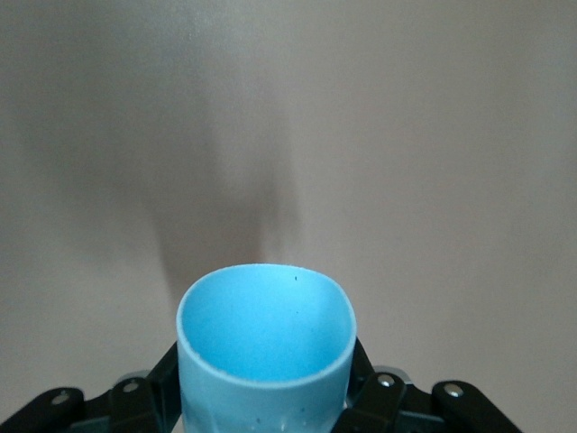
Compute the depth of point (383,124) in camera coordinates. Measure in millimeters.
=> 238 millimeters
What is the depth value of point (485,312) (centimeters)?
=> 27.9 centimeters
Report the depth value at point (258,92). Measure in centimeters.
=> 21.6 centimeters
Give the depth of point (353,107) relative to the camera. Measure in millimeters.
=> 232 millimeters
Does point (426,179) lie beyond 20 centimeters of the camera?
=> yes
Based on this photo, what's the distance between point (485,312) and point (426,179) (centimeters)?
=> 12.3 centimeters
